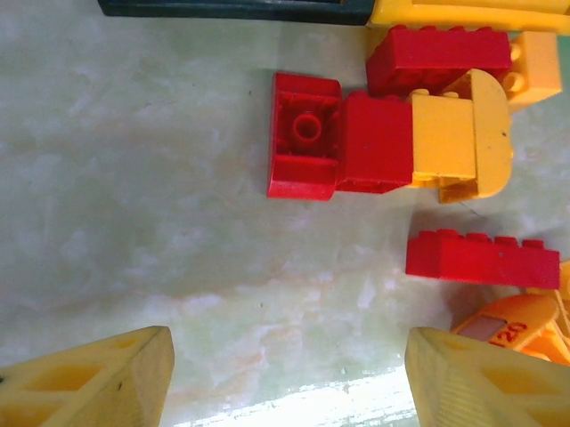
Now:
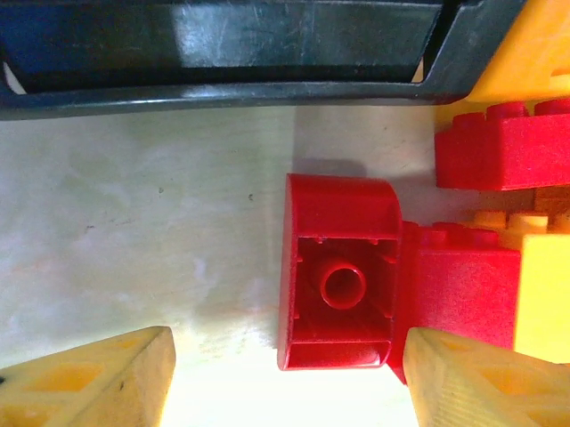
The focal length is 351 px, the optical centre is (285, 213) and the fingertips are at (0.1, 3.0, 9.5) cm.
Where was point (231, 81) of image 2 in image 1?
out of view
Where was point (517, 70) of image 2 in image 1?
out of view
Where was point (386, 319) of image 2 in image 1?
[335, 149]
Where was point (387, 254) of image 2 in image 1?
[334, 112]
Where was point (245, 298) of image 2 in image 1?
[246, 157]
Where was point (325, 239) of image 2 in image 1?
[295, 96]
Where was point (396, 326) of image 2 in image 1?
[341, 153]
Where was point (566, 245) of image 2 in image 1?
[440, 101]
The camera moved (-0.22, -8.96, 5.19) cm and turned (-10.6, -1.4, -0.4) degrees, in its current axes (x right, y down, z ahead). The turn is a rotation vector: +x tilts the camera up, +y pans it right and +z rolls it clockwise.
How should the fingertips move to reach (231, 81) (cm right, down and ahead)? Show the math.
Match in image 1: out of view, so can't triangulate
Depth by eye ≈ 7.9 cm
Right of the camera = (x - centre x) * depth / focal length = (231 - 285) * 7.9 / 351 = -1.2 cm
Down from the camera = (y - centre y) * depth / focal length = (81 - 213) * 7.9 / 351 = -3.0 cm
Offset = (right, down, depth) - fingertips = (-1.2, -3.0, 7.9) - (0.1, 3.0, 9.5) = (-1.3, -6.0, -1.6) cm
If I closed now, would that point be between the fingertips? no
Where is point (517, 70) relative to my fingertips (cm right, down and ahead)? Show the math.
Match in image 1: out of view, so can't triangulate
Depth by eye ≈ 8.2 cm
Right of the camera = (x - centre x) * depth / focal length = (517 - 285) * 8.2 / 351 = 5.4 cm
Down from the camera = (y - centre y) * depth / focal length = (70 - 213) * 8.2 / 351 = -3.3 cm
Offset = (right, down, depth) - fingertips = (5.4, -3.3, 8.2) - (0.1, 3.0, 9.5) = (5.3, -6.3, -1.3) cm
If I closed now, would that point be between the fingertips? no
